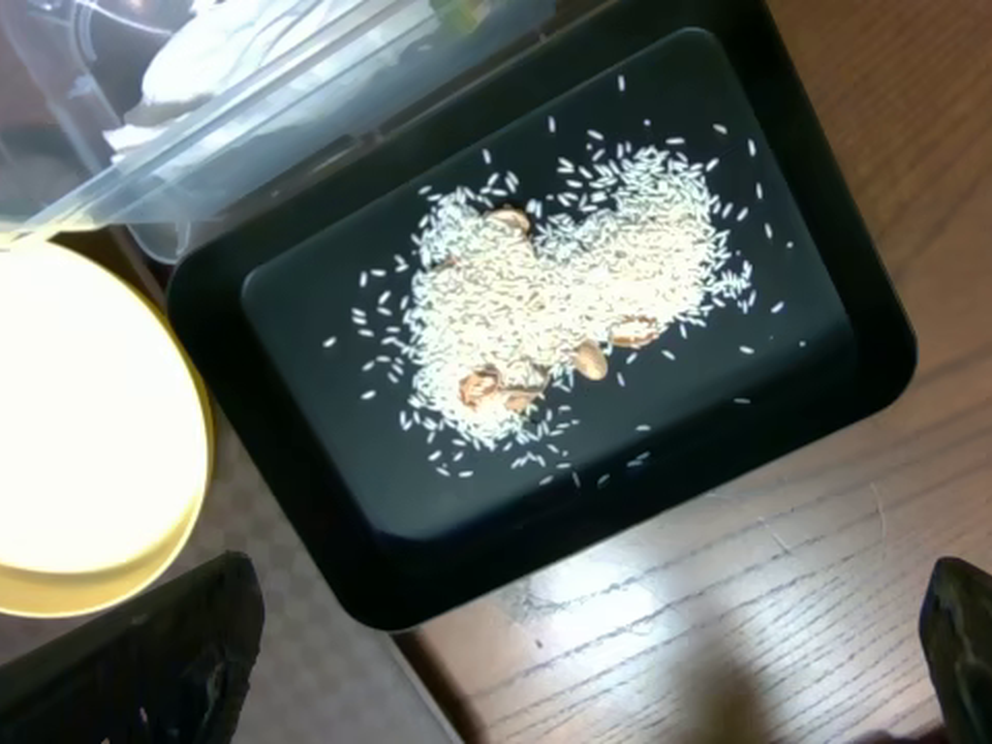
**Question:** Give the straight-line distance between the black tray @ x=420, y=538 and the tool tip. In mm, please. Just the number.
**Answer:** 256

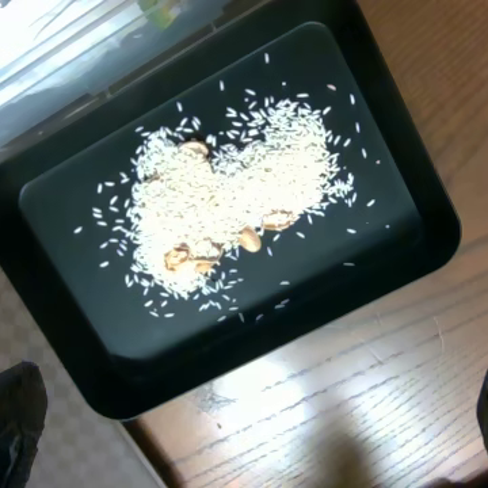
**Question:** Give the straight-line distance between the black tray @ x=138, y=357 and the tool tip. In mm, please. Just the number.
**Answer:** 259

